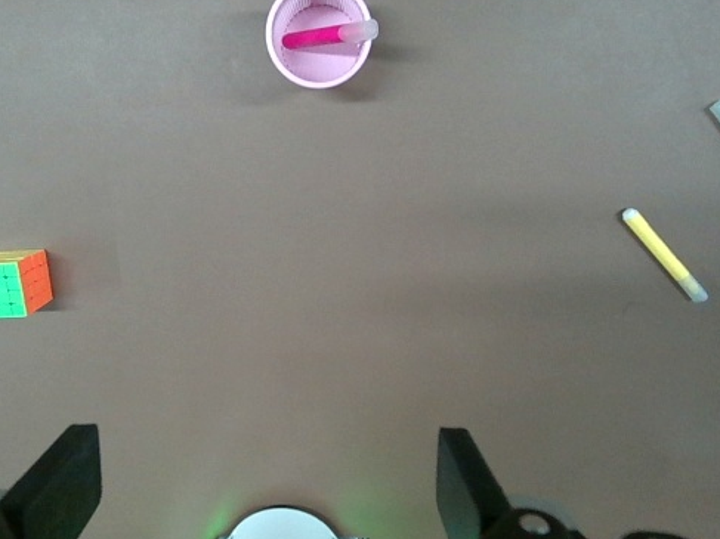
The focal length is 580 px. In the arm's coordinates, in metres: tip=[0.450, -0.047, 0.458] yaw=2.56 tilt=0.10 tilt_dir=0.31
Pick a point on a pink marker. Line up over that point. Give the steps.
Pink marker: at (355, 33)
Spot straight below the gripper: (322, 234)
Gap right in the image ≈ 0.033 m
Gap up in the image ≈ 0.186 m
Image right, in the arm's axes = (cos(yaw), sin(yaw)) = (cos(2.56), sin(2.56)) = (-0.836, 0.549)
Image up, in the arm's axes = (-sin(yaw), cos(yaw)) = (-0.549, -0.836)
Move = gap right * image right + gap up * image up = 0.033 * (-0.836, 0.549) + 0.186 * (-0.549, -0.836) = (-0.130, -0.137) m
New position = tip + move = (0.450, -0.047) + (-0.130, -0.137) = (0.320, -0.184) m
Length of the move = sqrt((-0.130)^2 + (-0.137)^2) = 0.189 m
Lined up already (within 0.02 m)? 0.189 >= 0.02, so no
